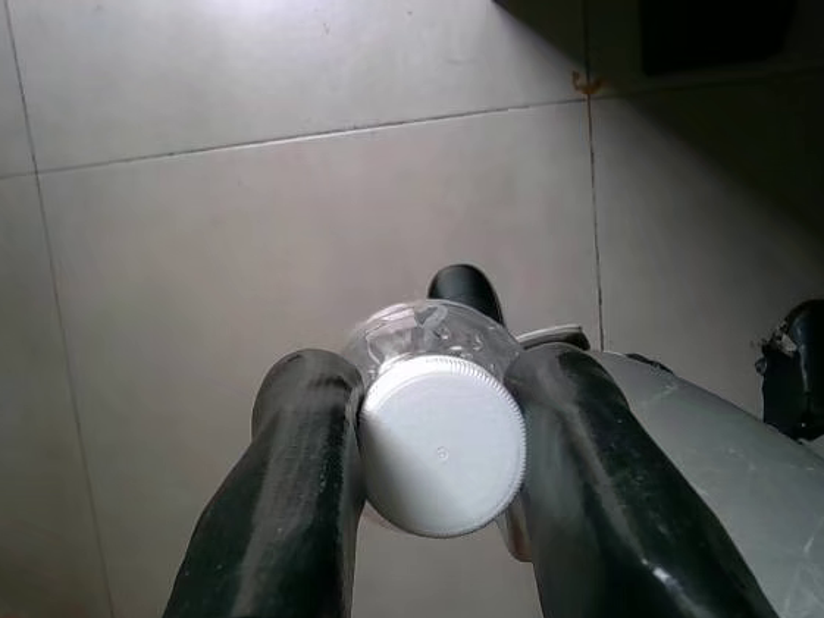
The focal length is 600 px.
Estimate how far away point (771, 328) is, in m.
0.571
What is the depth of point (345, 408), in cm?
8.1
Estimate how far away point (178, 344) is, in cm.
66.0
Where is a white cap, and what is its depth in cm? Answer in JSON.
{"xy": [441, 426], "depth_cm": 8.7}
